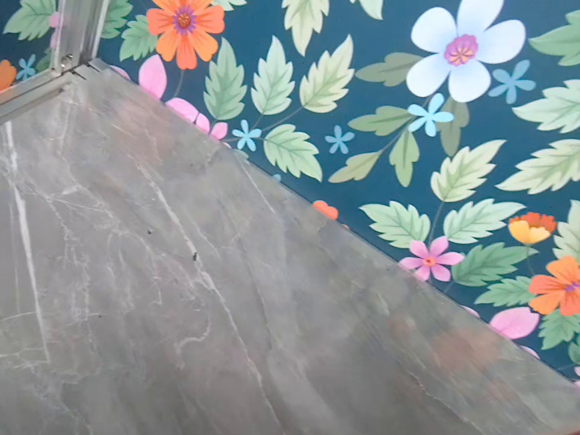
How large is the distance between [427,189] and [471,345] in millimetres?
158

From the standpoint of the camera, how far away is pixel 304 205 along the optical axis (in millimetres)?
466

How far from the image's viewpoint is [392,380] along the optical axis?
35.2 cm

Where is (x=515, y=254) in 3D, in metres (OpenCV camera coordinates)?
(0.235, 0.042, 0.509)

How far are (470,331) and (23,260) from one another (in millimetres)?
446

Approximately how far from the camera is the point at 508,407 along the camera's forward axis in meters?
0.422

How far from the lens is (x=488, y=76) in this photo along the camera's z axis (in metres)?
0.437

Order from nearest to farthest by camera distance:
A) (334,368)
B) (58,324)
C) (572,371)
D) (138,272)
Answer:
(58,324)
(138,272)
(334,368)
(572,371)

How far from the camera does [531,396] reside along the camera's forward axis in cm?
45.7

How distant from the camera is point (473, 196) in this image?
1.598ft

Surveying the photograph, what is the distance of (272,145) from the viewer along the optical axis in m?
0.490

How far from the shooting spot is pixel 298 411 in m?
0.274

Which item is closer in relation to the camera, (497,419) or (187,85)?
(497,419)

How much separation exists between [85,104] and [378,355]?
34.2 cm

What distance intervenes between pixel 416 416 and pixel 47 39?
0.505 meters

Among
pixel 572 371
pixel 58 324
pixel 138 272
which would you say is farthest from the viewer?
pixel 572 371

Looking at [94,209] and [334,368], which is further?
[334,368]

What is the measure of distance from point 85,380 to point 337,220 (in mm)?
369

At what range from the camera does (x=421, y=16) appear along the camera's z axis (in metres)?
0.421

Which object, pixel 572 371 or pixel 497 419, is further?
pixel 572 371

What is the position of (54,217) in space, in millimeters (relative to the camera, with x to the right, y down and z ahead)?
(-167, -2, 260)

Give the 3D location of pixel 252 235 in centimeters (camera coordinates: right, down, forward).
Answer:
(-3.7, 1.6, 37.6)

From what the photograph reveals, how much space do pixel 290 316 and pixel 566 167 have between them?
0.307 meters
